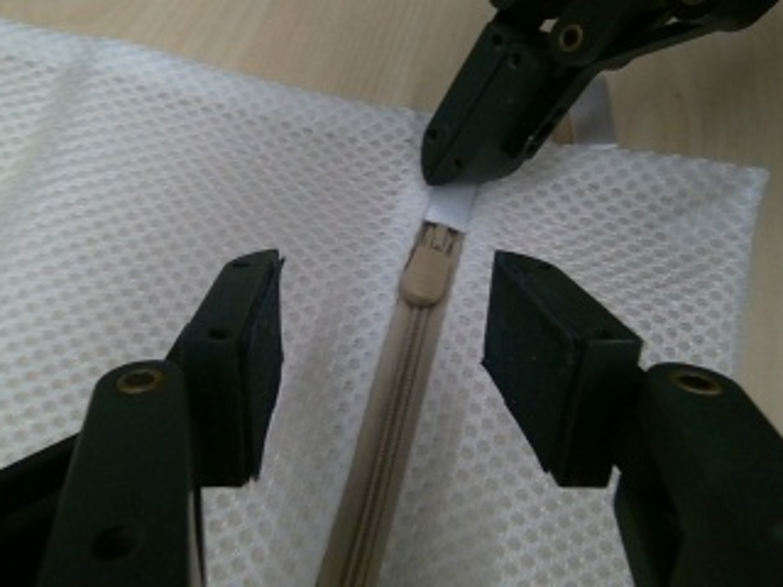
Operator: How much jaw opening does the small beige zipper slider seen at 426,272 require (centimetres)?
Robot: 1.1 centimetres
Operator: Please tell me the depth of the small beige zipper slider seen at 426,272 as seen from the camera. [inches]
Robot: 5.5 inches
